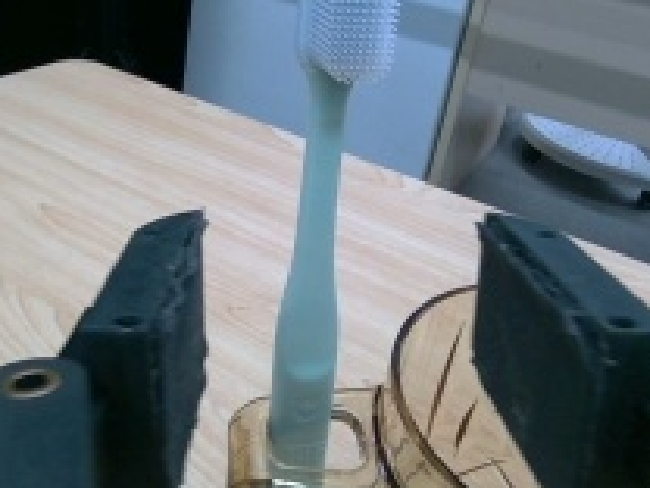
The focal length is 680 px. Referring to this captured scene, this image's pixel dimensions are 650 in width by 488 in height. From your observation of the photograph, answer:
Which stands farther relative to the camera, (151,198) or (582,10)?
(582,10)

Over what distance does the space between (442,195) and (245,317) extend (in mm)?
184

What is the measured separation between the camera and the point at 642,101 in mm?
1372

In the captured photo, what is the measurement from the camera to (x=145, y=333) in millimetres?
69

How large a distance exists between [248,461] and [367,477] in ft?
0.077

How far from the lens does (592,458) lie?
0.077 metres

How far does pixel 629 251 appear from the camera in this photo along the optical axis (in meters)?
1.727

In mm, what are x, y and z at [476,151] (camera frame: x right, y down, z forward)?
(421, -259, 1924)

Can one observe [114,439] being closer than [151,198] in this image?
Yes

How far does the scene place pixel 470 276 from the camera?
0.361 meters

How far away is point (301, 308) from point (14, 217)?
26.5 cm

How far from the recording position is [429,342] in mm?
165

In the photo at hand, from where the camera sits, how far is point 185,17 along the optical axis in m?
1.536

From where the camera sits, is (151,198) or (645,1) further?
(645,1)

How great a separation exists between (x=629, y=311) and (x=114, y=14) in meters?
1.525

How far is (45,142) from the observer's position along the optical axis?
413mm

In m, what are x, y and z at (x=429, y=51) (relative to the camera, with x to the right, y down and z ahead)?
(0.226, -0.419, 1.481)
